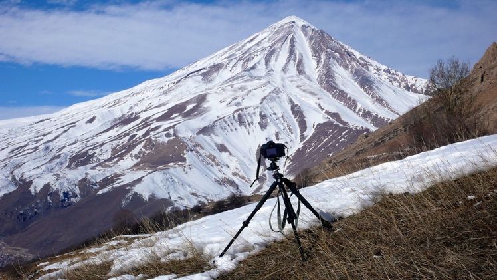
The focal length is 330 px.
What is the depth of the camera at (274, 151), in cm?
372.3
